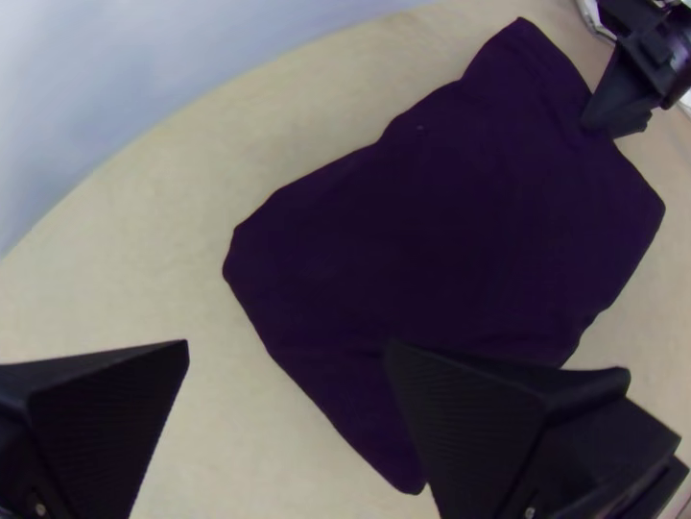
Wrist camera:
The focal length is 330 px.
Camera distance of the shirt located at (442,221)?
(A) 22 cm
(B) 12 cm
A
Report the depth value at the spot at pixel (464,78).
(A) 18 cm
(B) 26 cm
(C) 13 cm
B
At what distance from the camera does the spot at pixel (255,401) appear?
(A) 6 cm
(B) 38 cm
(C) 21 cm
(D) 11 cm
C
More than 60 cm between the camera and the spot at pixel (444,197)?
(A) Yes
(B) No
B
